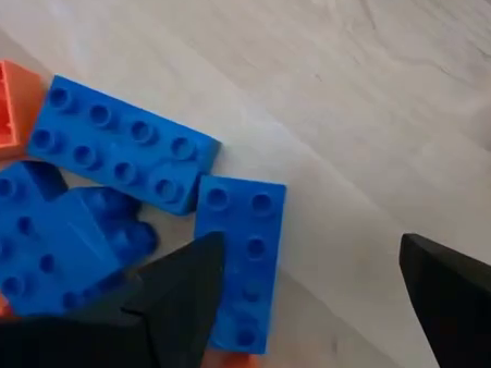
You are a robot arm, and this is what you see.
Q: Filling the blank in 'the long blue block at <126, 155> is to the ___ of the small blue block at <245, 257>', which word makes it true, right or left?
A: left
Q: If the items were listed from top to bottom as they appear in the image, would the small blue block at <245, 257> come before the long blue block at <126, 155>?
A: no
Q: If this image were shown on a transparent display and viewed from its back, is the small blue block at <245, 257> to the right or left of the long blue block at <126, 155>?
A: left
